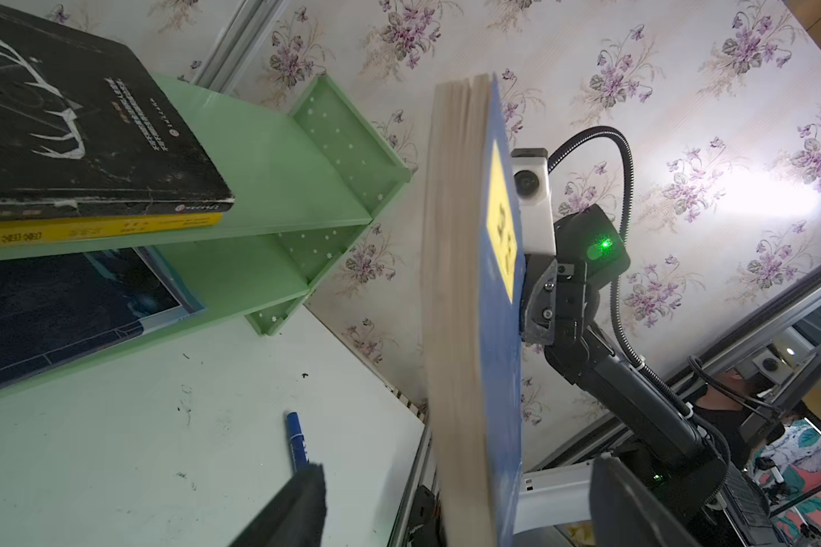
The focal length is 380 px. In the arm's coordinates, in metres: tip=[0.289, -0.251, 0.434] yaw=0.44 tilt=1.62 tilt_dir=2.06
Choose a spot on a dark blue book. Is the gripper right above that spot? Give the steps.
Dark blue book: at (42, 309)
Going straight down, the gripper lands: below the picture
Gap right in the picture ≈ -0.197 m
Gap up in the picture ≈ 0.203 m
Picture right, in the arm's axes = (cos(yaw), sin(yaw)) = (cos(0.44), sin(0.44)) = (0.905, 0.426)
Picture up, in the arm's axes = (-sin(yaw), cos(yaw)) = (-0.426, 0.905)
Move = gap right × picture right + gap up × picture up = -0.197 × (0.905, 0.426) + 0.203 × (-0.426, 0.905) = (-0.265, 0.100) m
Goal = tip + move = (0.289, -0.251) + (-0.265, 0.100) = (0.024, -0.151) m
Distance to move = √((-0.265)² + 0.100²) = 0.283 m
Lined up (within 0.02 m)? 0.283 ≥ 0.02, so no
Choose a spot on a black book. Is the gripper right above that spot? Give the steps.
Black book: at (42, 102)
Going straight down, the gripper lands: below the picture
Gap right in the picture ≈ -0.229 m
Gap up in the picture ≈ 0.174 m
Picture right, in the arm's axes = (cos(yaw), sin(yaw)) = (cos(0.44), sin(0.44)) = (0.905, 0.426)
Picture up, in the arm's axes = (-sin(yaw), cos(yaw)) = (-0.426, 0.905)
Move = gap right × picture right + gap up × picture up = -0.229 × (0.905, 0.426) + 0.174 × (-0.426, 0.905) = (-0.281, 0.060) m
Goal = tip + move = (0.289, -0.251) + (-0.281, 0.060) = (0.008, -0.191) m
Distance to move = √((-0.281)² + 0.060²) = 0.287 m
Lined up (within 0.02 m)? 0.287 ≥ 0.02, so no
